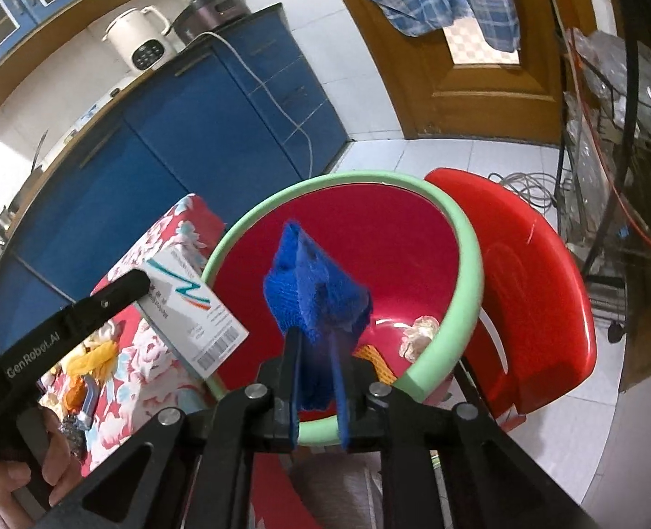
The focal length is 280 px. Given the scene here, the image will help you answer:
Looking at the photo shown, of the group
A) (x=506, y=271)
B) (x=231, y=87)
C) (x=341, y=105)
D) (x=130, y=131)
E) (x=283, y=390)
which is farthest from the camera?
(x=341, y=105)

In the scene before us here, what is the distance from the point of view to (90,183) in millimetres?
520

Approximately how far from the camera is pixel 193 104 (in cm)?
69.3

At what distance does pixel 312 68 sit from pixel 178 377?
4.137 feet

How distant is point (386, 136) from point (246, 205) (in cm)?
73.7

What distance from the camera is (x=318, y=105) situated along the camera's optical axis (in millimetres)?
1101

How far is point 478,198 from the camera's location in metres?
0.251

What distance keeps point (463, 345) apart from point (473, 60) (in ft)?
3.404

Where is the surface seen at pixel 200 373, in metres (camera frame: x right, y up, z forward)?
(-0.091, -0.080, 0.181)

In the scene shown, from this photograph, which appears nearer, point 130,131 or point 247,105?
point 130,131

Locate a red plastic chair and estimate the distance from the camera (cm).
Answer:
(531, 290), 21.3 cm

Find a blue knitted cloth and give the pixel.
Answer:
[314,285]

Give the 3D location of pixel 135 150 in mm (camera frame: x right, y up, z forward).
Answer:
(-515, 312, 598)

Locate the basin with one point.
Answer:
[471, 258]

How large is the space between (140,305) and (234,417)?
0.144 meters

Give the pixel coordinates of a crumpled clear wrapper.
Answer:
[420,334]

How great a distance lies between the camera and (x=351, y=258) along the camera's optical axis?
0.351m

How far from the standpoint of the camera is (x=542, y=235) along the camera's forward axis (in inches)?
7.41

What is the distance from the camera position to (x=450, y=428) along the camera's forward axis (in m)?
0.064

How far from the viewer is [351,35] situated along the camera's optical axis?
2.681 ft

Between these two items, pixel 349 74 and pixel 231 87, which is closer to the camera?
pixel 231 87
